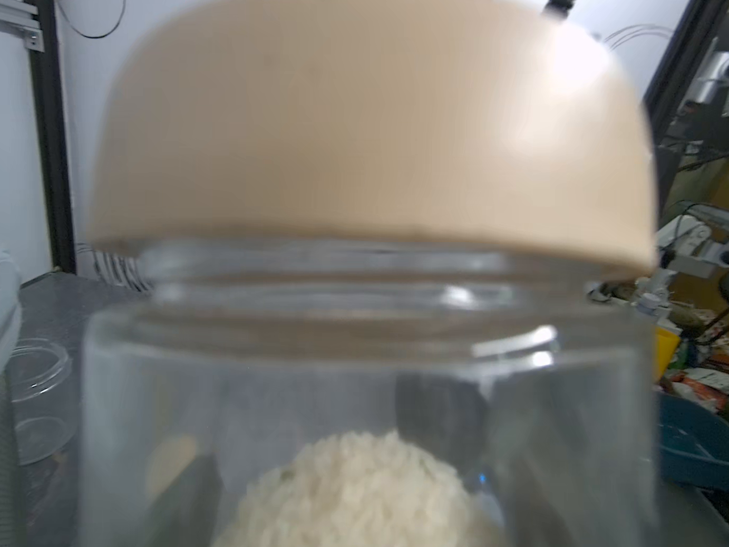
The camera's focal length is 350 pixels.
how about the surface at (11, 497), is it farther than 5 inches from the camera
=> yes
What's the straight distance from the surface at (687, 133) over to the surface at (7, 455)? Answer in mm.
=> 939 millimetres
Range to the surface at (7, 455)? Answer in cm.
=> 20.8 centimetres
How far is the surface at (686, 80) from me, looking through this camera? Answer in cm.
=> 54.6 centimetres
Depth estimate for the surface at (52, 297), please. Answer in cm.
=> 62.7 centimetres
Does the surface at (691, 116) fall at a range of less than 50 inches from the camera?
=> yes
